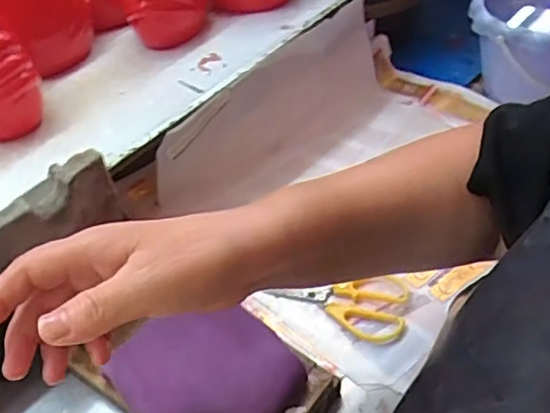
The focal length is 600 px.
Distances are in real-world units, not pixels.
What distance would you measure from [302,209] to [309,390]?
0.561 ft

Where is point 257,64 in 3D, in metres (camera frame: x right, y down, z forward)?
(-0.020, -0.151, 0.646)

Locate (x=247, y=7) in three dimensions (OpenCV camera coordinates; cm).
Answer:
(-3.5, -24.0, 73.4)

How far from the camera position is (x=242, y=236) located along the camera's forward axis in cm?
31.3

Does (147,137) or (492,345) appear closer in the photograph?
(492,345)

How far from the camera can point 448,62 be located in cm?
84.7

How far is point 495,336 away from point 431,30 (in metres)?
0.76

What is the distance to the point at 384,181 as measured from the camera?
38.9 cm

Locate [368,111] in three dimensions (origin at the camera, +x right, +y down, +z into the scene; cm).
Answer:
(11.9, -12.2, 79.3)

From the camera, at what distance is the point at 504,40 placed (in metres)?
0.68

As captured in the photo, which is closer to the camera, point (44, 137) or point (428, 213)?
point (428, 213)

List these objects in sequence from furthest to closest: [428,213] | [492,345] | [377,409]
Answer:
[377,409]
[428,213]
[492,345]

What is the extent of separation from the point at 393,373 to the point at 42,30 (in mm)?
604

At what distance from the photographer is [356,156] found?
73.9cm

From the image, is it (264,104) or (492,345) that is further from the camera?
(264,104)

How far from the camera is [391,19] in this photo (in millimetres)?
858

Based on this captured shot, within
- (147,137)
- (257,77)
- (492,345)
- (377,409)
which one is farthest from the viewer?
(257,77)

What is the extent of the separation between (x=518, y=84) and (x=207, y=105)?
0.37 m

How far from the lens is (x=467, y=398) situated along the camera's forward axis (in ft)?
0.95

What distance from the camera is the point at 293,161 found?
0.73 m

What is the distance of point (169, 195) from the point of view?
641 mm

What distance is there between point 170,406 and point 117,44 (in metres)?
0.51

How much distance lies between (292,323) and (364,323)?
0.205ft
